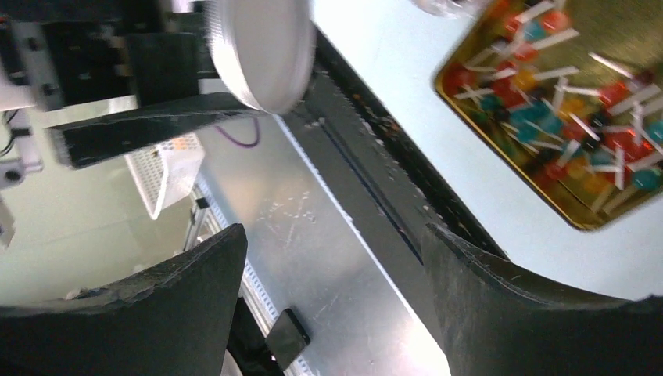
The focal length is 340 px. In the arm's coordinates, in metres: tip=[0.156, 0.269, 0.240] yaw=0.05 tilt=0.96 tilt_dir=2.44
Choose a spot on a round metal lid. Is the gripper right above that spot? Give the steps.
Round metal lid: pixel (261, 42)
Spot straight below the gripper: (514, 157)
Error right in the image ~ -0.037 m
Error up in the image ~ 0.080 m
Image right, in the arm's axes = (cos(yaw), sin(yaw)) = (cos(0.05), sin(0.05)) = (0.999, 0.050)
Image up, in the arm's axes = (-sin(yaw), cos(yaw)) = (-0.050, 0.999)
Move = error right * image right + error up * image up = -0.037 * (0.999, 0.050) + 0.080 * (-0.050, 0.999) = (-0.041, 0.078) m
New position = tip + move = (0.156, 0.269) + (-0.041, 0.078) = (0.115, 0.347) m
Distance to move = sqrt((-0.041)**2 + 0.078**2) = 0.088 m
Lined up (within 0.02 m)? 0.088 >= 0.02, so no
